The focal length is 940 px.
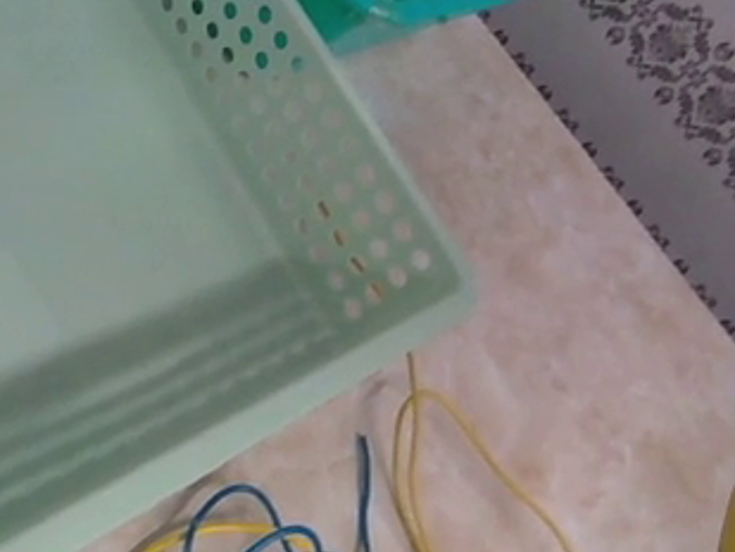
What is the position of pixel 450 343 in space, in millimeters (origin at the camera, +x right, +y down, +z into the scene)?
(43, 34, 497)

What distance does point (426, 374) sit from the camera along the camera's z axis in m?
0.475

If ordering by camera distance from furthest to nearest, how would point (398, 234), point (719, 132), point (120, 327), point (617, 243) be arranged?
1. point (719, 132)
2. point (617, 243)
3. point (398, 234)
4. point (120, 327)

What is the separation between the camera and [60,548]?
0.237 m

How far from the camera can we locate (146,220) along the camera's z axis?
1.328 feet

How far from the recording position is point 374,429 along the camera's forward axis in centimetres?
43.6

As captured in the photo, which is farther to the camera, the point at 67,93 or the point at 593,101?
the point at 593,101

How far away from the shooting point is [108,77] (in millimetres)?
428

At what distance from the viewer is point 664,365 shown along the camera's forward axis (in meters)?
0.618

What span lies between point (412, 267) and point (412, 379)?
54 millimetres

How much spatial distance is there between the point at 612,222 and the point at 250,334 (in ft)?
1.128

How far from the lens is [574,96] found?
0.764 m

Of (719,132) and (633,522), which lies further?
(719,132)

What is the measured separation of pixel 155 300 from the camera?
388mm

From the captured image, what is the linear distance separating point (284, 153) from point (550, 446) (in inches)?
8.35

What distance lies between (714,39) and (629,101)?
0.081 metres

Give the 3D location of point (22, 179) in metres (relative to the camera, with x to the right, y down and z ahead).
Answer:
(-0.141, -0.039, 0.374)

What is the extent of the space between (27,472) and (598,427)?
32.9cm

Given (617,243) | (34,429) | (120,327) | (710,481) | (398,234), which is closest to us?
(34,429)

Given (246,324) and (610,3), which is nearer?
(246,324)

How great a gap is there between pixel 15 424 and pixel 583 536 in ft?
0.963

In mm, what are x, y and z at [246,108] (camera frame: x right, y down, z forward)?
(-58, -80, 436)

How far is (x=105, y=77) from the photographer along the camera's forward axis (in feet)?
1.401
